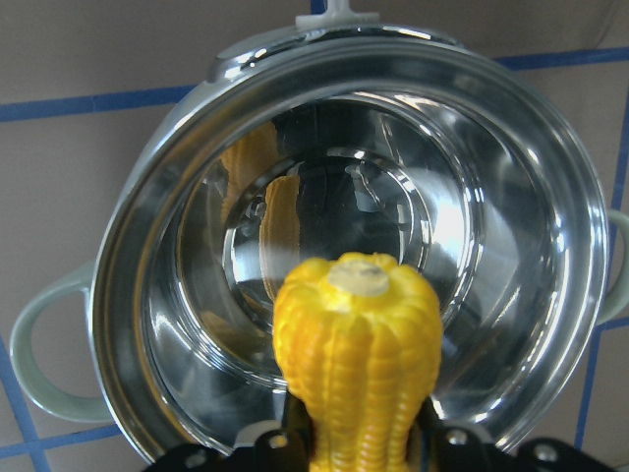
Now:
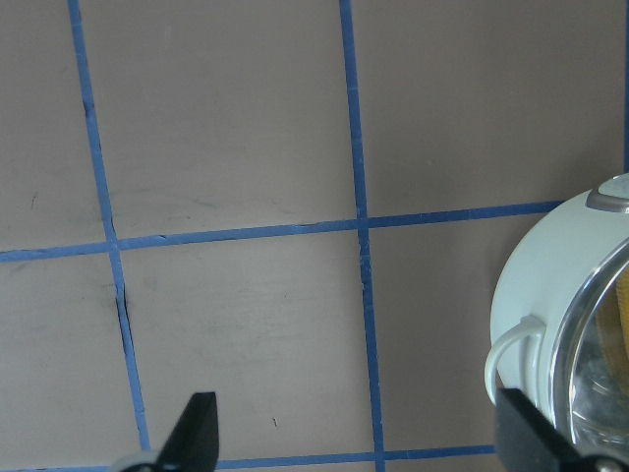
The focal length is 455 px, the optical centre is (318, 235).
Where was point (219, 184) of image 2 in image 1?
out of view
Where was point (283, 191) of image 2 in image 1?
out of view
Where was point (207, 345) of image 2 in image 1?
out of view
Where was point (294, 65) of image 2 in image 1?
out of view
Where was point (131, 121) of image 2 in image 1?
out of view
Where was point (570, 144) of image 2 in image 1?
out of view
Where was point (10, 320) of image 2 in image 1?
out of view
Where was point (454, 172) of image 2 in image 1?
[61, 34]
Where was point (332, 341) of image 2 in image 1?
out of view
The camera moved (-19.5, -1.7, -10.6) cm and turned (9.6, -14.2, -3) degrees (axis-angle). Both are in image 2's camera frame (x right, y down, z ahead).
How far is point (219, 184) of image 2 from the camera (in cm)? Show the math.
Same point in image 1: out of view, so can't triangulate
Depth by eye ~ 42.2 cm
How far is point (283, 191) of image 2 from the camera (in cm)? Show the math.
Same point in image 1: out of view, so can't triangulate
Depth by eye ~ 42.0 cm
